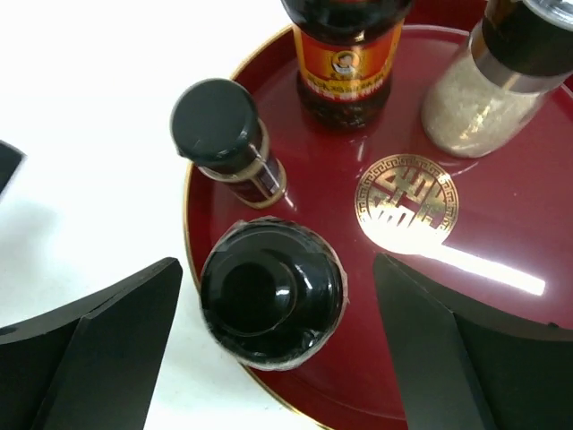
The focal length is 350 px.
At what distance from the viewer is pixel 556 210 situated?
0.230 meters

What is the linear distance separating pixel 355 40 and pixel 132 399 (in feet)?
0.543

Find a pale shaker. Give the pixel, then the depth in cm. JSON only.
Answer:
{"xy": [479, 90], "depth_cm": 18.2}

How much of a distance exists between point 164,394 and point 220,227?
0.123m

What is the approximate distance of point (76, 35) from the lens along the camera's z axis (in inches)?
11.91

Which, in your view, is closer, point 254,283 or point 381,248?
point 254,283

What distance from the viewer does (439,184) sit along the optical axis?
242 mm

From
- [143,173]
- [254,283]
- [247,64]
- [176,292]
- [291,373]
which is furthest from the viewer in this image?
[143,173]

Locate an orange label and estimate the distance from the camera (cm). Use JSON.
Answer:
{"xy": [345, 63], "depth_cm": 17.8}

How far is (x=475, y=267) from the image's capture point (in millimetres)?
230

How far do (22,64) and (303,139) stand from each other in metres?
0.259

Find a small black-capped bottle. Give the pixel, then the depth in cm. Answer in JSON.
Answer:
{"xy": [219, 121], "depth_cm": 15.3}

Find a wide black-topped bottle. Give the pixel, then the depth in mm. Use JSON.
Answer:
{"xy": [271, 291], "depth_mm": 112}

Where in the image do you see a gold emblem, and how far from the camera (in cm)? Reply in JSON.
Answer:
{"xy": [405, 199], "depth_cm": 24.3}

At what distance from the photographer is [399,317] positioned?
4.57 inches

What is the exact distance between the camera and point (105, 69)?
0.293 metres

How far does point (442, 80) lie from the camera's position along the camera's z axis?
8.30 inches

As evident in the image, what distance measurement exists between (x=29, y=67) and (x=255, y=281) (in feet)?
1.063

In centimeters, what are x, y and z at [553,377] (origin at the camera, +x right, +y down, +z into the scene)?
(3.9, 2.4, 5.1)

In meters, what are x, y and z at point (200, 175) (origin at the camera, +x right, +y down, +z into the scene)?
(-0.061, -0.030, 0.246)

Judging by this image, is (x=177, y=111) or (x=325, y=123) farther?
(x=325, y=123)

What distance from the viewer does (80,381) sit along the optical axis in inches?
3.07
